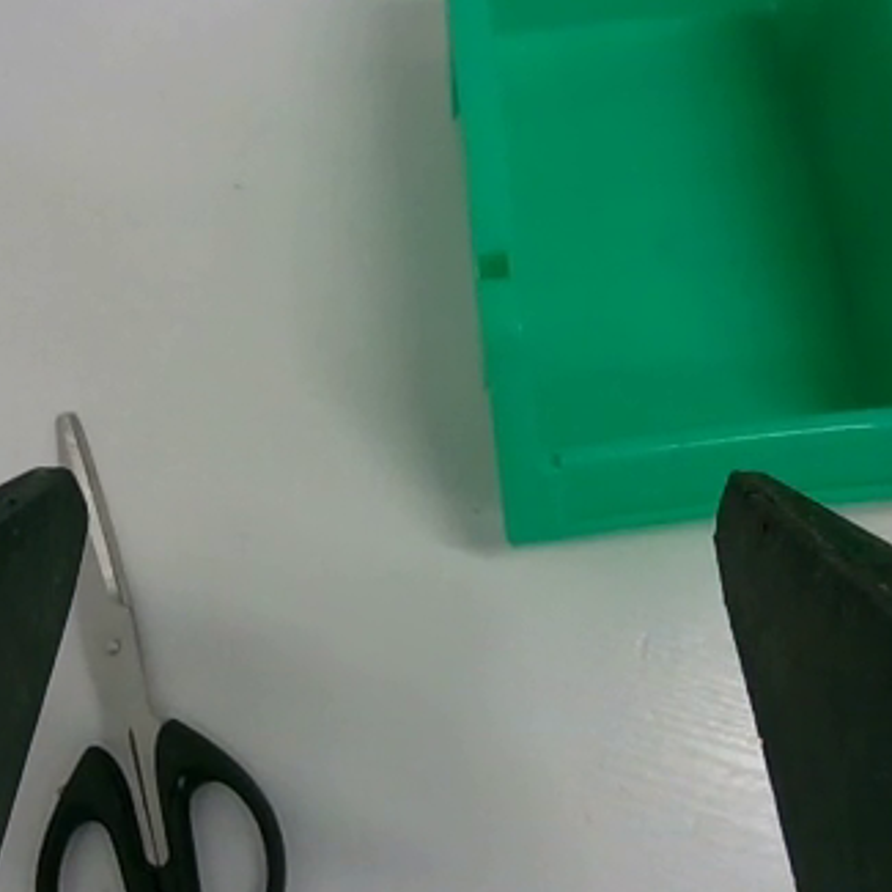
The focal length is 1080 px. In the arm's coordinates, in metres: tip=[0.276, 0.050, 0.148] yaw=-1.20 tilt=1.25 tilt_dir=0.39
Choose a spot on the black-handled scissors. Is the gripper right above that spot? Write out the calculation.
Black-handled scissors: pixel (144, 813)
Where the gripper would land: (449, 633)
Offset right in the image ≈ -0.080 m
Offset up in the image ≈ -0.045 m
Image right, in the arm's axes = (cos(yaw), sin(yaw)) = (cos(-1.20), sin(-1.20)) = (0.362, -0.932)
Image up, in the arm's axes = (-sin(yaw), cos(yaw)) = (0.932, 0.362)
Move = offset right · image right + offset up · image up = -0.080 · (0.362, -0.932) + (-0.045) · (0.932, 0.362) = (-0.071, 0.058) m
New position = tip + move = (0.276, 0.050) + (-0.071, 0.058) = (0.205, 0.108) m
Distance to move = √((-0.071)² + 0.058²) = 0.092 m
Lined up (within 0.02 m)? 0.092 ≥ 0.02, so no
